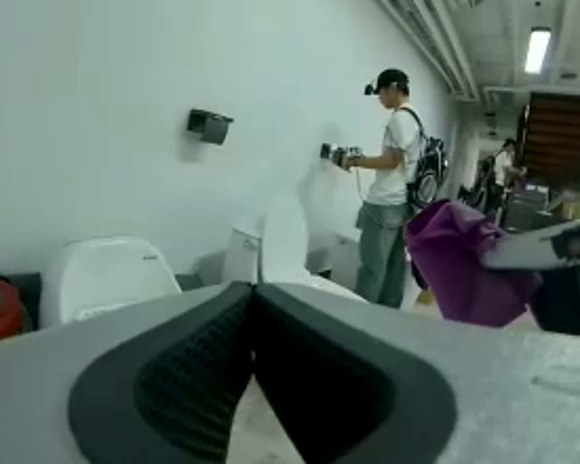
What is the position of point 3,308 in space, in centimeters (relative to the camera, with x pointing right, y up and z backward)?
(-75.2, -26.5, -69.9)

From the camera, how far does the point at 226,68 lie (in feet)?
4.456

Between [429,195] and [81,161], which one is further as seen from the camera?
[429,195]

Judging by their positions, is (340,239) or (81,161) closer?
(81,161)

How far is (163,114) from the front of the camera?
1197mm

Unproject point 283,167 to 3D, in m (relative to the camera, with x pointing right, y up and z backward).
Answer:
(-0.036, 0.392, -1.946)

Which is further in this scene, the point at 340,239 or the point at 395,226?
the point at 340,239

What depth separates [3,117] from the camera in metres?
0.737

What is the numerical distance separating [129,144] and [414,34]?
324.3 centimetres

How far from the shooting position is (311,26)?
5.679ft

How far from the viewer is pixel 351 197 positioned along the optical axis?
2.816 m

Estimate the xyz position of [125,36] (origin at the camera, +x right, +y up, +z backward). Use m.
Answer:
(-0.619, 0.701, -0.933)

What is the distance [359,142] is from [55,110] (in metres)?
2.325

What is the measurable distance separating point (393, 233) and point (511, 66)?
4083mm

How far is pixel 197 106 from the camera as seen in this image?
1311mm

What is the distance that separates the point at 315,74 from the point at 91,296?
178.4 centimetres

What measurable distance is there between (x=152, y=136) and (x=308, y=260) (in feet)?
5.368

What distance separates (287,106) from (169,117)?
31.91 inches

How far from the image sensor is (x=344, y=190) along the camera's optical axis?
2.686 metres

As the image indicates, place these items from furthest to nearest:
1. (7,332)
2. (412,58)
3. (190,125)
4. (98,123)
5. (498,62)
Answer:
(498,62), (412,58), (190,125), (98,123), (7,332)

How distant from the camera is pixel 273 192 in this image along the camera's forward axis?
1939 millimetres

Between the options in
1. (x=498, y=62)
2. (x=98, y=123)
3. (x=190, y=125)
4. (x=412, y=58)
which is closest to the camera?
(x=98, y=123)

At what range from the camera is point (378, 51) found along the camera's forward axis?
2.534 m
